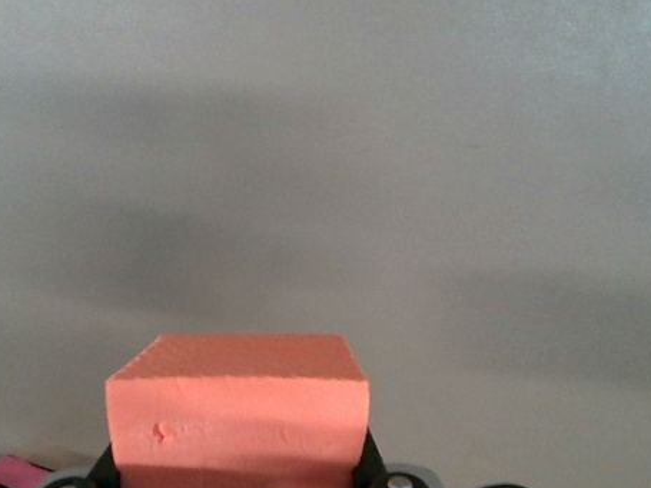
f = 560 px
Q1. Given 0.3 meters, is the spot at (394, 295) nearer the camera than that? (Y/N)
A1. N

Q2. What is the true 3D distance from the spot at (7, 375) to the spot at (365, 36)?
A2. 0.378 meters

Q3. Is it the spot at (7, 375) or the spot at (389, 212) that's farther from the camera?
A3. the spot at (7, 375)

Q4. The spot at (485, 129) is how far from the spot at (394, 295)?
A4. 0.118 meters

Q5. Not the pixel distance, the real one: how far is the spot at (613, 445) from the spot at (389, 212)?
A5. 0.216 meters

Q6. What's the range from the camera to the spot at (478, 430)?
A6. 0.390 meters

